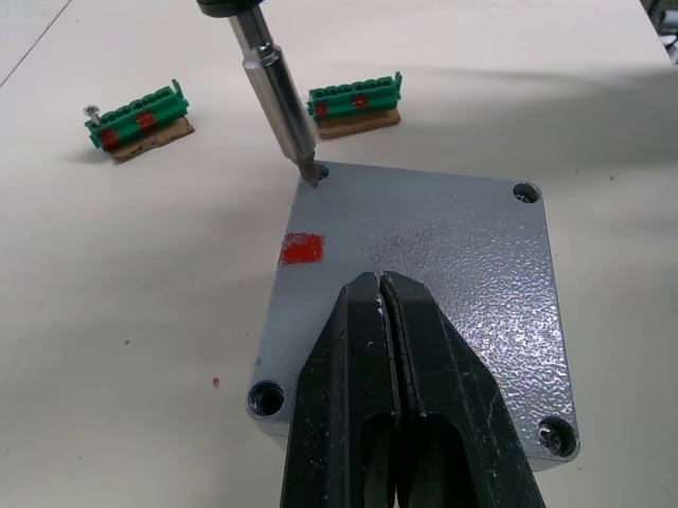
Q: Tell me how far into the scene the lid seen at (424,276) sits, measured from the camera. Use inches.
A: The depth is 4.0 in.
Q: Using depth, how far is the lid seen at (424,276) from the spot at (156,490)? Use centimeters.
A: Roughly 9.2 cm in a straight line.
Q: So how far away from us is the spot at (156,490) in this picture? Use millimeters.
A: 110 mm or so.
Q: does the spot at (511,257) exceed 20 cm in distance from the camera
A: No
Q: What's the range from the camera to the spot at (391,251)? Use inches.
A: Around 4.1 in.
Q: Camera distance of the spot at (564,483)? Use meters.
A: It's about 0.105 m away.
